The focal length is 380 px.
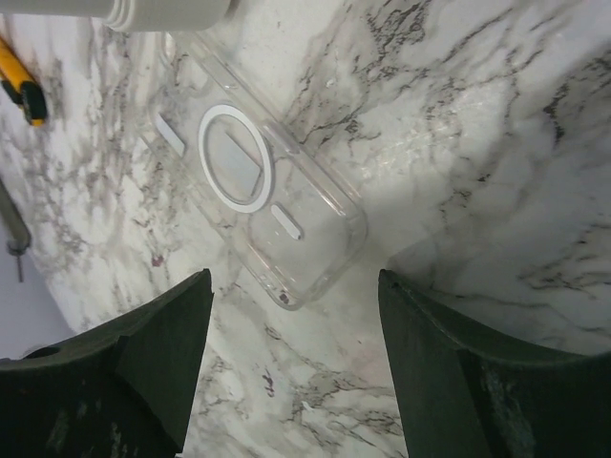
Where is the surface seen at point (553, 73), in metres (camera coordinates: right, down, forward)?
(0.061, -0.040, 0.093)

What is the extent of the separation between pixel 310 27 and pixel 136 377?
0.406ft

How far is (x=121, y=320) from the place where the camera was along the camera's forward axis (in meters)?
0.097

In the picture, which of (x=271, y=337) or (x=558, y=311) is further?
(x=271, y=337)

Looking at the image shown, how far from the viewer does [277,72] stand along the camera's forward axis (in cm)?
15.1

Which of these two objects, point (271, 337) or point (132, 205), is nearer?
point (271, 337)

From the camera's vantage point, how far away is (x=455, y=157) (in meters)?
0.116

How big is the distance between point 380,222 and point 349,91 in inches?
1.95

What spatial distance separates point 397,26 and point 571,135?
0.059 metres

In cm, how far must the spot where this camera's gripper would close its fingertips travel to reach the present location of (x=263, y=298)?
7.2

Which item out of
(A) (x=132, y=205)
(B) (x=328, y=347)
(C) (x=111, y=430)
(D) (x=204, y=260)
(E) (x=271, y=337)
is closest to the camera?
(C) (x=111, y=430)

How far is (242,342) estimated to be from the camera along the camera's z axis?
25.3 centimetres

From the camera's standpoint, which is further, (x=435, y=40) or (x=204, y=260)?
(x=204, y=260)

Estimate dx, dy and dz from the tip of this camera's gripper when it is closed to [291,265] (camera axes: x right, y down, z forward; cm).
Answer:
(-0.3, -0.2, 4.0)

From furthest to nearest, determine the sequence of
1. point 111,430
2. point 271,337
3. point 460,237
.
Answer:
point 271,337
point 460,237
point 111,430

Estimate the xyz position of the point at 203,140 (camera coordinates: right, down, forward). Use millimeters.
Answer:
(-56, -49, 200)

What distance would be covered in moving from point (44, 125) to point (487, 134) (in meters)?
0.414

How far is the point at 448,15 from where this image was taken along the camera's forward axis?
10.4cm

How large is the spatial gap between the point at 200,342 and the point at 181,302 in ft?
0.082

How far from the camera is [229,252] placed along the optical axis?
0.731ft

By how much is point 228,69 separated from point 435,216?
0.368ft

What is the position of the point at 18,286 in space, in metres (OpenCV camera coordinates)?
(-0.542, 0.103, 0.691)

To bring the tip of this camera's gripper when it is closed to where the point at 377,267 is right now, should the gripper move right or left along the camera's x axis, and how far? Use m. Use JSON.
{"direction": "right", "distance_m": 0.034}

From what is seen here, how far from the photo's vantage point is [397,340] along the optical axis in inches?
4.58

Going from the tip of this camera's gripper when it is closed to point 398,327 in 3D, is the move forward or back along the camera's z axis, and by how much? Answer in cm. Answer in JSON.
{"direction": "back", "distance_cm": 3.3}

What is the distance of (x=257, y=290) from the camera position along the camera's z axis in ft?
0.715

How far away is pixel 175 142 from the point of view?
219mm
